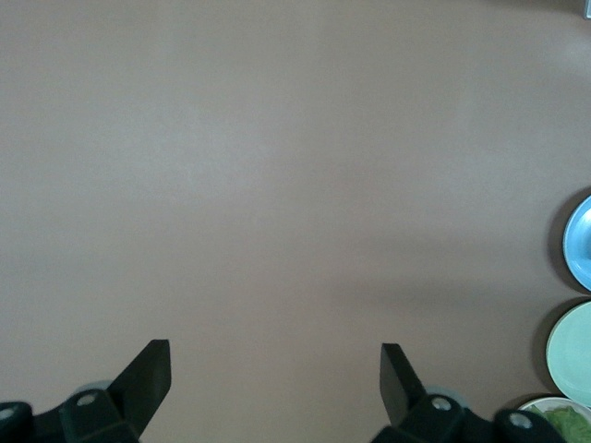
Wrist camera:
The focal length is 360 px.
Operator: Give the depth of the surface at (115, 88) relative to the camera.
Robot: 62.7 cm.
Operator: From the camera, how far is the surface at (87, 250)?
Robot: 65.4 cm.
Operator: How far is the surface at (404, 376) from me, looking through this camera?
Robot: 12.1 cm.
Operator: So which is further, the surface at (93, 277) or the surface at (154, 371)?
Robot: The surface at (93, 277).
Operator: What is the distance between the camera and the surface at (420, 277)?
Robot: 64.1 cm.
